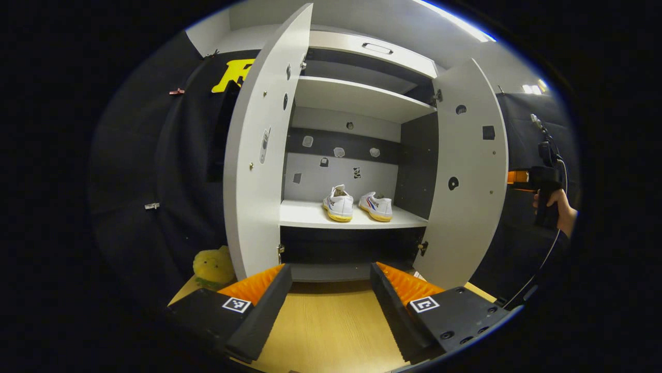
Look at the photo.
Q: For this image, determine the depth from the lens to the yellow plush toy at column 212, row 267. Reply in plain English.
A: From the viewpoint of this photo, the yellow plush toy at column 212, row 267 is 40 cm away.
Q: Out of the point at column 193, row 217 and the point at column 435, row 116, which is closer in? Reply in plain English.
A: Comparing the point at column 193, row 217 and the point at column 435, row 116, the smaller distance from the camera belongs to the point at column 435, row 116.
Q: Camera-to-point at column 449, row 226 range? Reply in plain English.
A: From where the picture was taken, the point at column 449, row 226 is about 37 cm away.
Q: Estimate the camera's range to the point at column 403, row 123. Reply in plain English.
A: The range from the camera to the point at column 403, row 123 is 67 cm.
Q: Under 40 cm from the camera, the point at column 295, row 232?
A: No.
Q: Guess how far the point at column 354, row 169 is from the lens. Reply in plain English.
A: The z-distance from the camera to the point at column 354, row 169 is 69 cm.
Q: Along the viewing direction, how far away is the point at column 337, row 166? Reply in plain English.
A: Relative to the camera, the point at column 337, row 166 sits at a depth of 67 cm.
